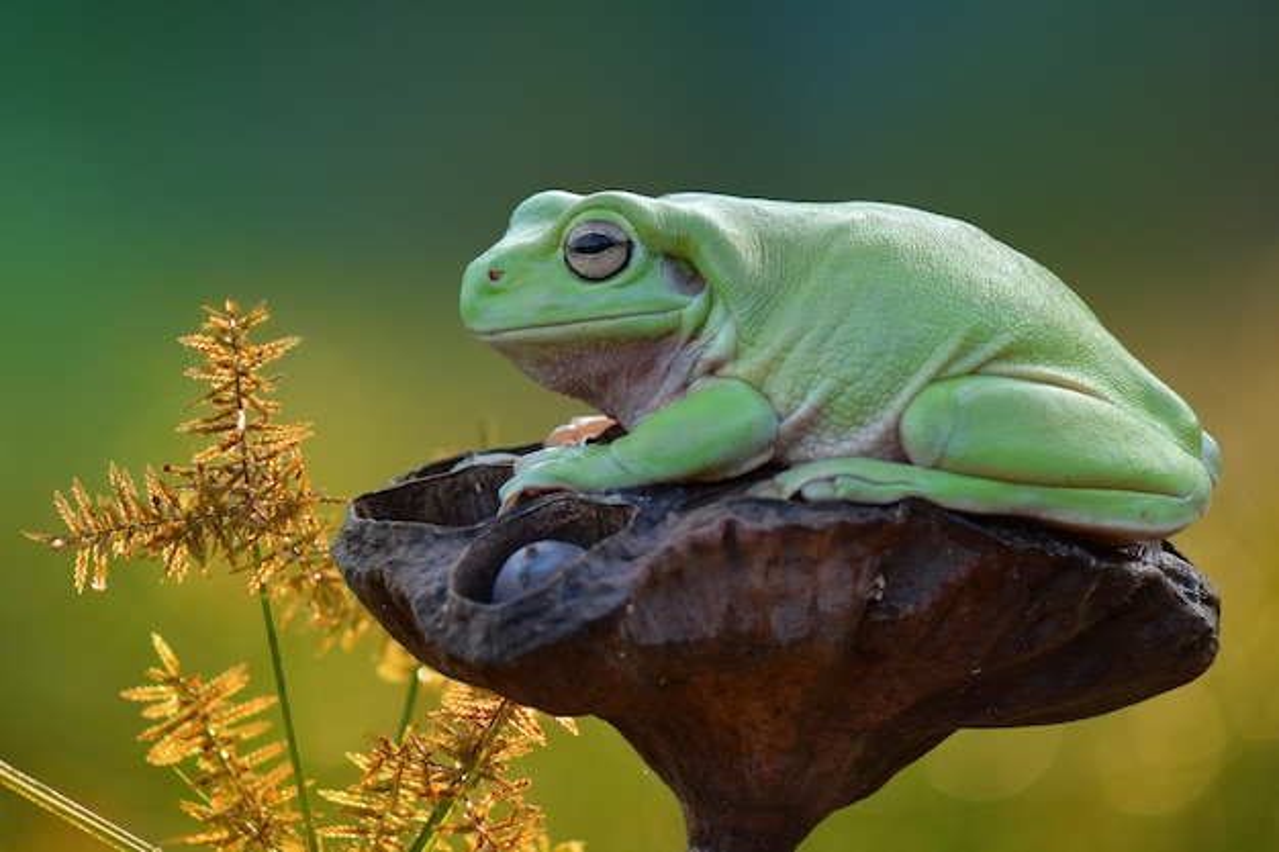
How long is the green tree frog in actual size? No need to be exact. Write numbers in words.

seventy-three millimetres

